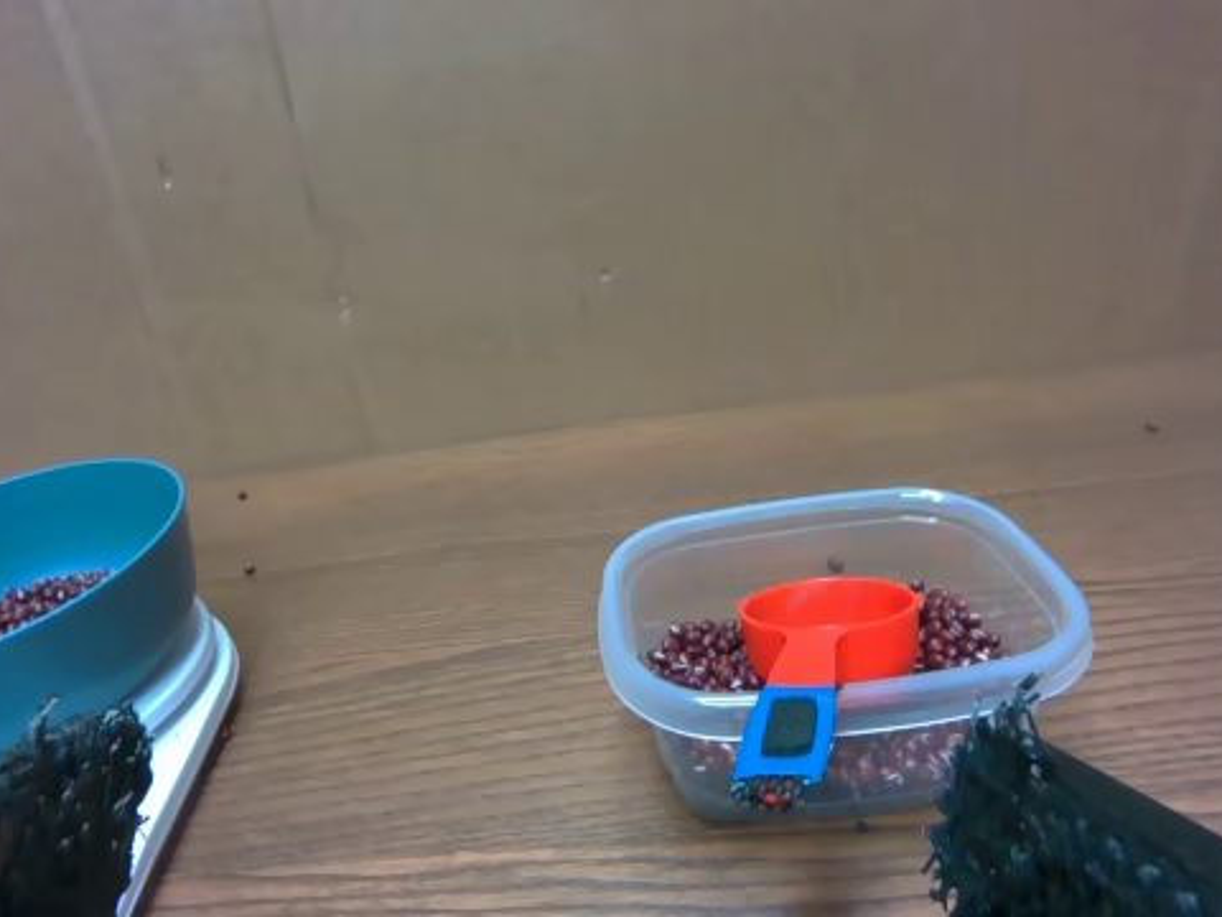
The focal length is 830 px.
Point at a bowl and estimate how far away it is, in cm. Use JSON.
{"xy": [905, 533], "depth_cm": 33.7}
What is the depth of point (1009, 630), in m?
0.303
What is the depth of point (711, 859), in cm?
28.3
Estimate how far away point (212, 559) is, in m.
0.529
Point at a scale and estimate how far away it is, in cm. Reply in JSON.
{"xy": [187, 699], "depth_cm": 36.0}
